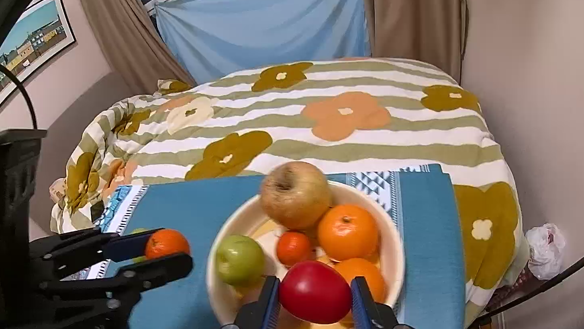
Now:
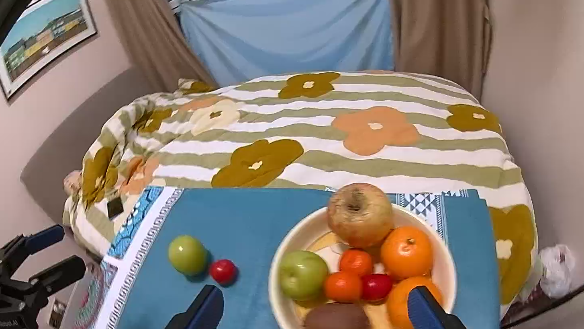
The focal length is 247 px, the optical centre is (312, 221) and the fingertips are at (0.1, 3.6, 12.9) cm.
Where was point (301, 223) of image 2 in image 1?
[242, 209]
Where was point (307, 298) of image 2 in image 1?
[242, 284]
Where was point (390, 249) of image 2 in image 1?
[326, 228]
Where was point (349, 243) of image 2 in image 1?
[283, 225]
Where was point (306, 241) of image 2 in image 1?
[248, 227]
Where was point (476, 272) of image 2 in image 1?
[436, 253]
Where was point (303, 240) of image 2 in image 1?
[245, 226]
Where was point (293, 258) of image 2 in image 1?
[226, 243]
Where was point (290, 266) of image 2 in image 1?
[223, 251]
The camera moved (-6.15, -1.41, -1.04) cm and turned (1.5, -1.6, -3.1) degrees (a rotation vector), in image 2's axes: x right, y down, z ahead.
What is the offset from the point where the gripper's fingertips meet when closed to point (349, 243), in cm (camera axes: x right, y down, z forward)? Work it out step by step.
Same point in image 1: (283, 225)
Lens distortion: small
Corrected for the turn = (283, 225) rotated by (-1.5, 1.6, 3.1) degrees = (290, 230)
Shift in x = 290 - 349 = -59 px
Pixels from centre = 290 - 312 = -22 px
Depth = (focal length · move right - pixels from centre · move ahead) / shift = (247 · (-6.15) - (-22) · (-1.04)) / (-59) = (-1519.05 - 22.88) / (-59) = -1541.93 / (-59) = 26.1 cm
Right of the camera = (x - centre x) · depth / focal length = (349 - 312) · 26.1 / 247 = 3.9 cm
Down from the camera = (y - centre y) · depth / focal length = (243 - 221) · 26.1 / 247 = 2.3 cm
From the fingertips = (right, down, depth) - fingertips = (3.9, 2.3, 26.1) - (0.1, 3.6, 12.9) = (3.8, -1.3, 13.2) cm
Between the fingers? no
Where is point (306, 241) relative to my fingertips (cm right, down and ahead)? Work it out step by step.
Same point in image 1: (248, 227)
Lens distortion: small
Corrected for the turn = (248, 227) rotated by (-1.5, 1.6, 3.1) degrees = (255, 230)
Shift in x = 255 - 306 = -51 px
Pixels from centre = 255 - 312 = -57 px
Depth = (focal length · move right - pixels from centre · move ahead) / shift = (247 · (-6.15) - (-57) · (-1.04)) / (-51) = (-1519.05 - 59.28) / (-51) = -1578.33 / (-51) = 30.9 cm
Right of the camera = (x - centre x) · depth / focal length = (306 - 312) · 30.9 / 247 = -0.8 cm
Down from the camera = (y - centre y) · depth / focal length = (241 - 221) · 30.9 / 247 = 2.5 cm
From the fingertips = (right, down, depth) - fingertips = (-0.8, 2.5, 30.9) - (0.1, 3.6, 12.9) = (-0.9, -1.1, 18.0) cm
Between the fingers? no
